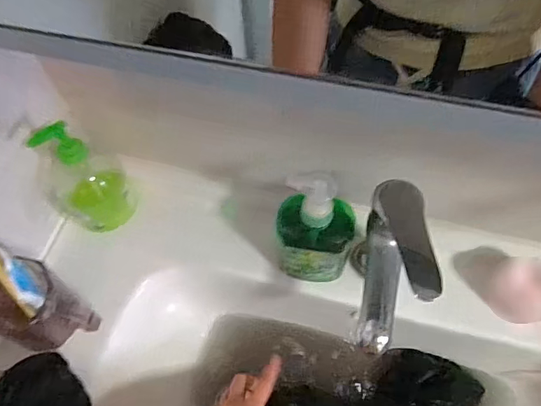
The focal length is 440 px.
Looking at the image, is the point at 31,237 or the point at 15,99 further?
the point at 31,237

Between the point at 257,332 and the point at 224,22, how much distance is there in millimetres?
723

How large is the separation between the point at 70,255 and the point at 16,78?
0.220m

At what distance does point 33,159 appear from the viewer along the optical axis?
50.0 cm

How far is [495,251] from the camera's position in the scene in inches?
20.87

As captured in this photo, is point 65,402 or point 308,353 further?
point 308,353

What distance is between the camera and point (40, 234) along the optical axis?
0.528 m

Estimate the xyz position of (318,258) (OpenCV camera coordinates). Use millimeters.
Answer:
(51, 59, 468)

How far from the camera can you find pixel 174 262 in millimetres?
589

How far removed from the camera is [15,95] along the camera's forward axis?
458 millimetres

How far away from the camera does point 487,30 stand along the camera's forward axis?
54.7 cm

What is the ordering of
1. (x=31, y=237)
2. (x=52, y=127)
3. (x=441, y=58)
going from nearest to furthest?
(x=52, y=127)
(x=31, y=237)
(x=441, y=58)

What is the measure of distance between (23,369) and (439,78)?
59.1 cm

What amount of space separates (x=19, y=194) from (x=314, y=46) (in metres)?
0.387

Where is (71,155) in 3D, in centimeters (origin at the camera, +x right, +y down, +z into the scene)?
(-21.7, -5.2, 48.4)

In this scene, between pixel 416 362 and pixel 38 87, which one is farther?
pixel 416 362

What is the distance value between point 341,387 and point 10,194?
451 millimetres

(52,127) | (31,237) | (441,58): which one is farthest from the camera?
(441,58)

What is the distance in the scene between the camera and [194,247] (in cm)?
59.9

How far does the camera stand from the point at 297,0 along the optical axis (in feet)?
1.742

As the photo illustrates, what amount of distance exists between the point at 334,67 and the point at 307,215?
0.332m

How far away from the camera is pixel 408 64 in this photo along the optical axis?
1.962 ft

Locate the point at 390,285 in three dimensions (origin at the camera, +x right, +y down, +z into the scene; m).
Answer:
(0.111, 0.076, 0.408)
